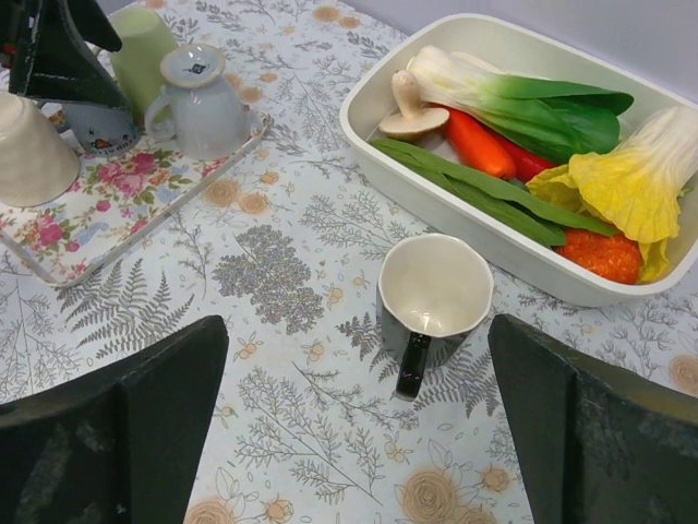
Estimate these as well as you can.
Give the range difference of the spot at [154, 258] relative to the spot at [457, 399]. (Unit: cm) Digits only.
7.4
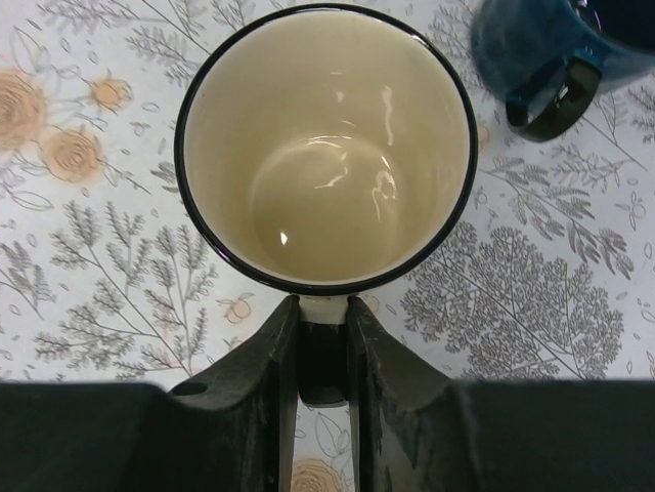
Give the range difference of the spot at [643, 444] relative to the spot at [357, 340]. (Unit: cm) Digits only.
-7.2
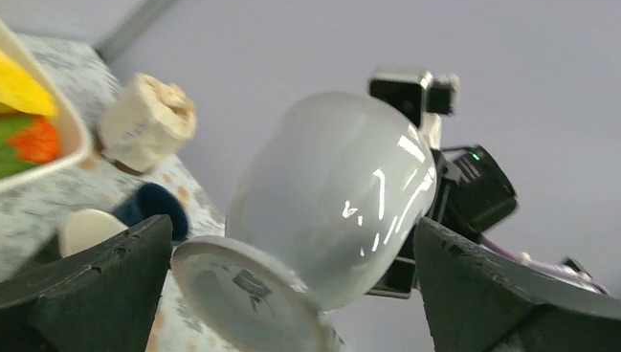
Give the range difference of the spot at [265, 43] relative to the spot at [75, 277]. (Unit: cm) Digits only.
71.4
